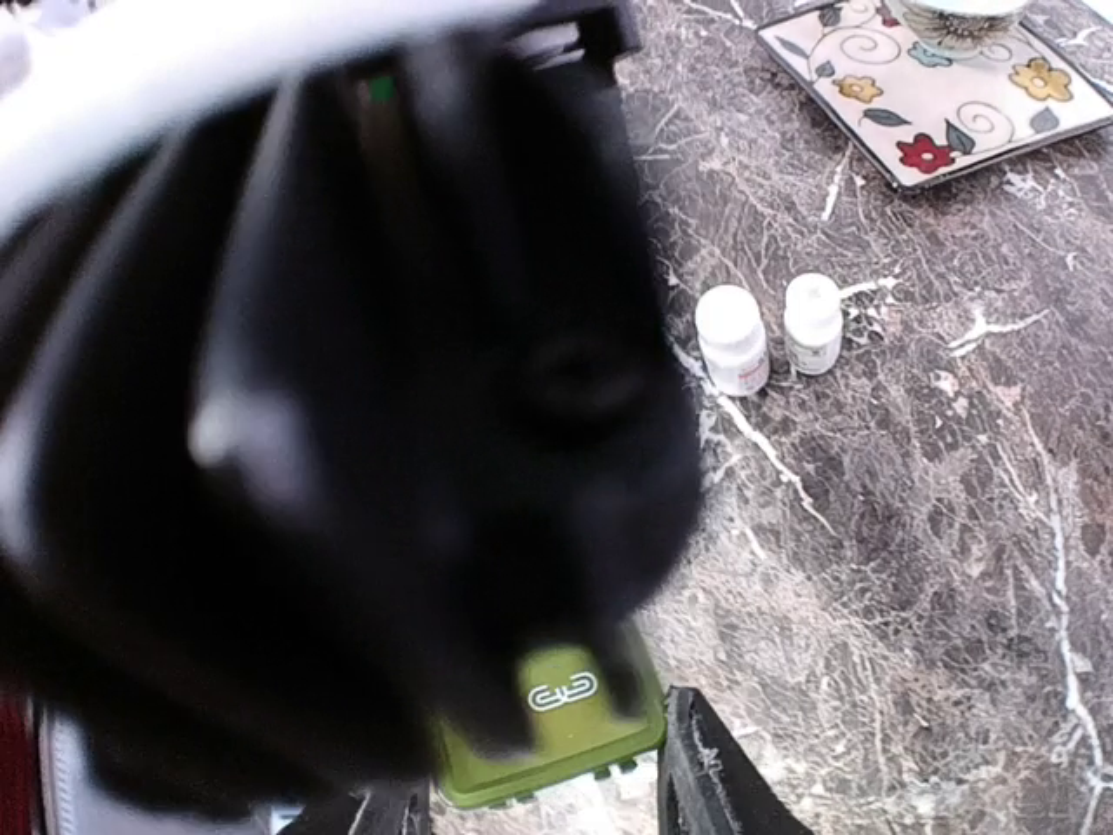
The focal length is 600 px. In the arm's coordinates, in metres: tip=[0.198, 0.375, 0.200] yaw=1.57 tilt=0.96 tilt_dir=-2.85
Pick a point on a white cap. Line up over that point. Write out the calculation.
White cap: pixel (727, 317)
Spot straight below the gripper: (697, 695)
Gap right in the image ≈ 0.037 m
Gap up in the image ≈ 0.157 m
Image right, in the arm's axes = (cos(yaw), sin(yaw)) = (cos(1.57), sin(1.57)) = (0.001, 1.000)
Image up, in the arm's axes = (-sin(yaw), cos(yaw)) = (-1.000, 0.001)
Move = gap right × image right + gap up × image up = 0.037 × (0.001, 1.000) + 0.157 × (-1.000, 0.001) = (-0.157, 0.037) m
Target = tip + move = (0.198, 0.375) + (-0.157, 0.037) = (0.041, 0.412) m
Length of the move = √((-0.157)² + 0.037²) = 0.161 m
Already lined up (within 0.02 m)? 0.161 ≥ 0.02, so no
